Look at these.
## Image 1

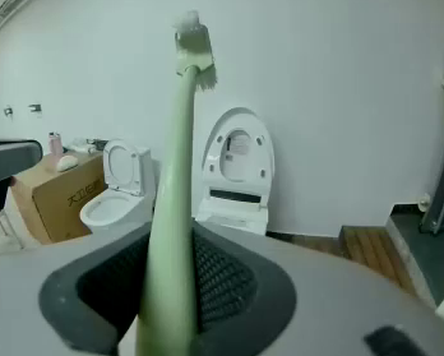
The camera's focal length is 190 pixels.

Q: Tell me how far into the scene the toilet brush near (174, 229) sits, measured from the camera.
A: 4 inches.
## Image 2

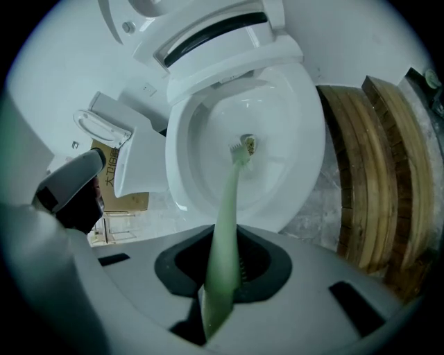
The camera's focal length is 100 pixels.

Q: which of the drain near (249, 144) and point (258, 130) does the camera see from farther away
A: The drain near (249, 144).
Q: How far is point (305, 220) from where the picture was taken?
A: 16 inches.
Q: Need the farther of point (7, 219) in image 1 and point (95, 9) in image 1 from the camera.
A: Point (7, 219) in image 1.
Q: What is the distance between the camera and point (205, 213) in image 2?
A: 7 inches.
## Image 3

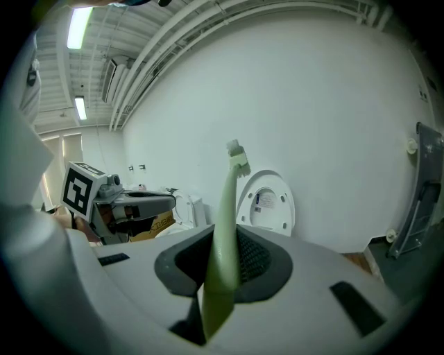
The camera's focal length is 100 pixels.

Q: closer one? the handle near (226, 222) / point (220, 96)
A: The handle near (226, 222).
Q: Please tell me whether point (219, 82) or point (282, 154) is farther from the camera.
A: Point (219, 82).
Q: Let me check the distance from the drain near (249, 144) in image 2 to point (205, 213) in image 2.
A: 15 inches.
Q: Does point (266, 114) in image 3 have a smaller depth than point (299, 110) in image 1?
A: Yes.
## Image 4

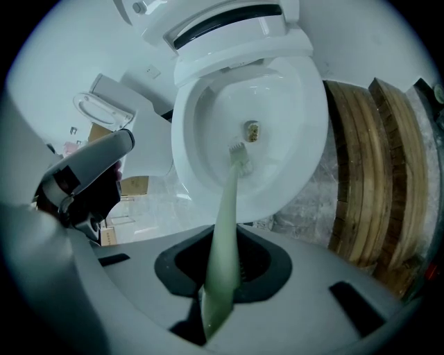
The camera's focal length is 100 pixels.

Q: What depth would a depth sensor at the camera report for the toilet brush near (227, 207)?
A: 4 inches.
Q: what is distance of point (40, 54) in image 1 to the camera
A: 51 inches.
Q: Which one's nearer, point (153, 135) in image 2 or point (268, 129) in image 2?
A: Point (268, 129) in image 2.
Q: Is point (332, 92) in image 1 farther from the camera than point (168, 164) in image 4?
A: Yes.
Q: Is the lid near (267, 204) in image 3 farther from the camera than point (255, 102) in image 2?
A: Yes.
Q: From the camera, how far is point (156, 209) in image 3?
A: 6 inches.
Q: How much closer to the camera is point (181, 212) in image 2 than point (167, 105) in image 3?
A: 42 inches.
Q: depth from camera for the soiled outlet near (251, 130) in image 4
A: 18 inches.
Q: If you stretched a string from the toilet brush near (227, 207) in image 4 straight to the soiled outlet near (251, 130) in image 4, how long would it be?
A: 17 inches.
